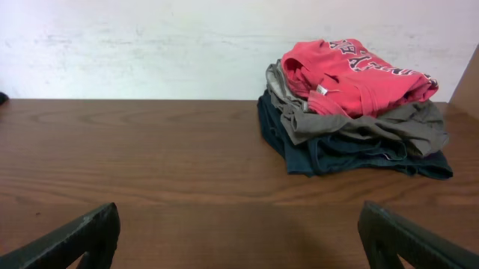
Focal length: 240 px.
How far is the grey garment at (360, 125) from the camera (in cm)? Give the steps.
Actual size ≈ 24.9 cm
Endpoints: (281, 123), (443, 129)
Size in the image = √((443 - 281)² + (129 - 123)²) = 162 px
Depth = focal length · actual size / size in the image = 240 · 24.9 / 162 = 36.9 cm
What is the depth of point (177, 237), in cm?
27.7
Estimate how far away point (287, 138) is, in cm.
38.4
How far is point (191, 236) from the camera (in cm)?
27.9
